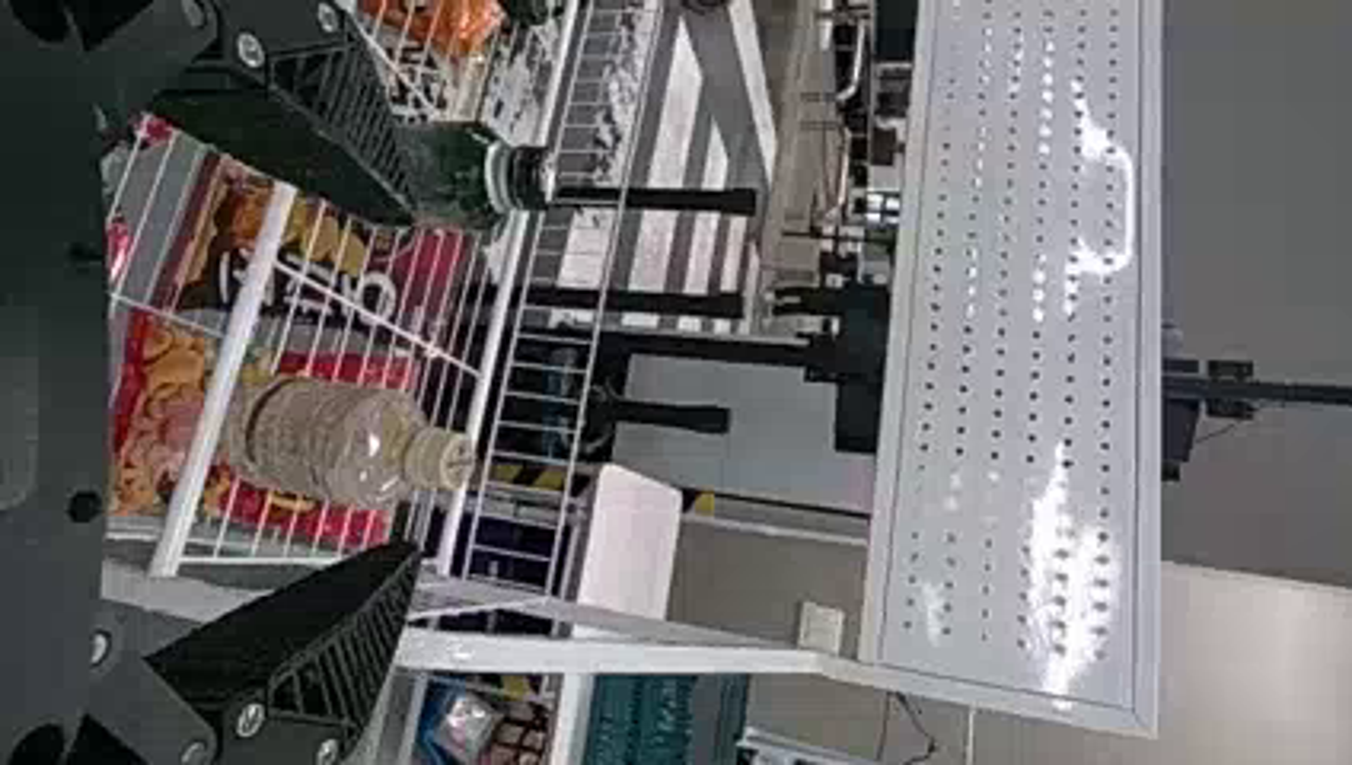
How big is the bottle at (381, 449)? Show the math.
True size ≈ 12.9 cm
Endpoints: (229, 426), (471, 464)
Apparent size = √((471 − 229)² + (464 − 426)²) = 245 px
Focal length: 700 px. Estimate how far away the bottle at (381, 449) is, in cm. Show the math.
Distance = focal length × true size ÷ apparent size = 700 × 12.9 ÷ 245 = 36.9 cm
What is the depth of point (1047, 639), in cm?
47.0
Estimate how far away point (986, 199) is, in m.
0.562
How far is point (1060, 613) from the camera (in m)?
0.473
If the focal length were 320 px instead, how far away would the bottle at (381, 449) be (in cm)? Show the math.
Distance = focal length × true size ÷ apparent size = 320 × 12.9 ÷ 245 = 16.8 cm
